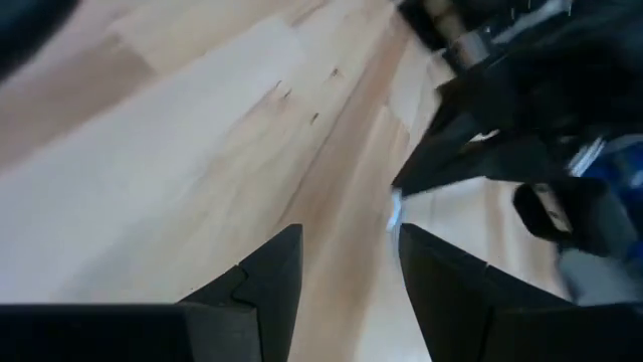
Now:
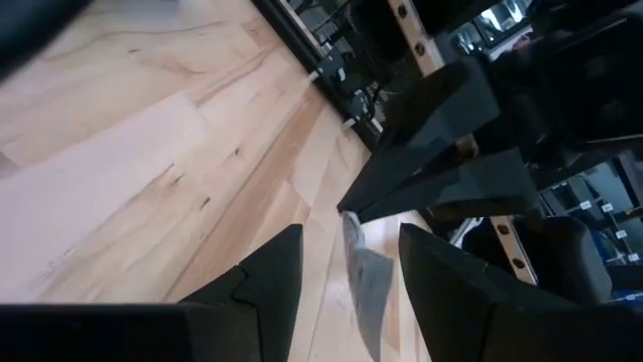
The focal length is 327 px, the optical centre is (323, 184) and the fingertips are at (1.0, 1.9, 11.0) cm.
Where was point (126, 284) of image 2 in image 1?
[258, 183]
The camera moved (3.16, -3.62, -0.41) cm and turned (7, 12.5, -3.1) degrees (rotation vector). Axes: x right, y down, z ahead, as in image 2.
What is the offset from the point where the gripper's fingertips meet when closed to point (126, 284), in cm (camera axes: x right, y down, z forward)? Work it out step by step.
Same point in image 1: (258, 183)
Lens distortion: small
Corrected for the turn = (258, 183) rotated by (-7, -12.5, 3.1) degrees = (177, 219)
Parallax in y = 219 − 284 = -65 px
Pixels from centre = 219 − 184 = 35 px
Depth = (focal length × move down − pixels from centre × move ahead) ÷ parallax = (327 × (-3.62) − 35 × (-0.41)) ÷ (-65) = (-1183.74 − (-14.35)) ÷ (-65) = -1169.39 ÷ (-65) = 18.0 cm
Right of the camera ≈ -11.0 cm
Down from the camera ≈ 5.6 cm
Offset = (right, down, depth) − fingertips = (-11.0, 5.6, 18.0) − (1.0, 1.9, 11.0) = (-12.0, 3.7, 7.0) cm
Between the fingers? no
